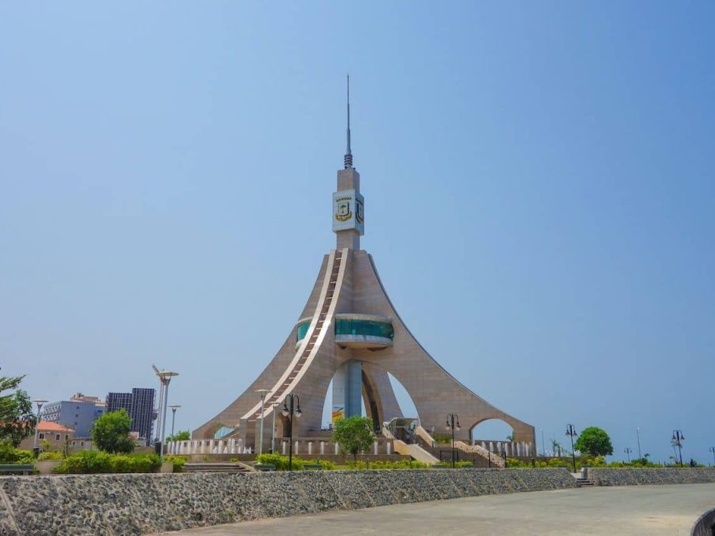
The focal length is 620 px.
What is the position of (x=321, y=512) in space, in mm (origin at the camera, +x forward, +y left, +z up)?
(12363, 727, -4921)

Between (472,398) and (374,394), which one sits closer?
(472,398)

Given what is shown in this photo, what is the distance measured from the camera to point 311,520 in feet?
35.4

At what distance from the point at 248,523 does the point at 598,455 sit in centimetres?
5016

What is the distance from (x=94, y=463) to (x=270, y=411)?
77.9ft

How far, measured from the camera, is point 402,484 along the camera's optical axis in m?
15.8

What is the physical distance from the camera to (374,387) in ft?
155

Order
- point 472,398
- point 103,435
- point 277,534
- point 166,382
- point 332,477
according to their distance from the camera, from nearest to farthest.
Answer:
point 277,534
point 332,477
point 166,382
point 103,435
point 472,398

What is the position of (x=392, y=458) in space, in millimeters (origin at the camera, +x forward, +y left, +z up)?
(29257, -1636, -9054)

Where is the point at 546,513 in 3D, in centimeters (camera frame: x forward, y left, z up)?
(1292, -394, -513)

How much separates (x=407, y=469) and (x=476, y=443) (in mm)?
19402

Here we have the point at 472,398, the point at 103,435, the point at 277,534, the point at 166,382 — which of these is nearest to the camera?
the point at 277,534

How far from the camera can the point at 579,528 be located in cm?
1023

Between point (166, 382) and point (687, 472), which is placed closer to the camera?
point (166, 382)

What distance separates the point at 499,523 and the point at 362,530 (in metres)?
2.80

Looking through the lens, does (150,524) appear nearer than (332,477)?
Yes

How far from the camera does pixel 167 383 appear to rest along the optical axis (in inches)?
682

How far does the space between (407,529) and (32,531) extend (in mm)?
5271

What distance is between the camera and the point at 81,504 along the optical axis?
26.8ft

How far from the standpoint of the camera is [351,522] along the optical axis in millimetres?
10521

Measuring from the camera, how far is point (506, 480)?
2123 centimetres

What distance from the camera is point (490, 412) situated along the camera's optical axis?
128 ft

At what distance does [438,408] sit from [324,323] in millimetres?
9535
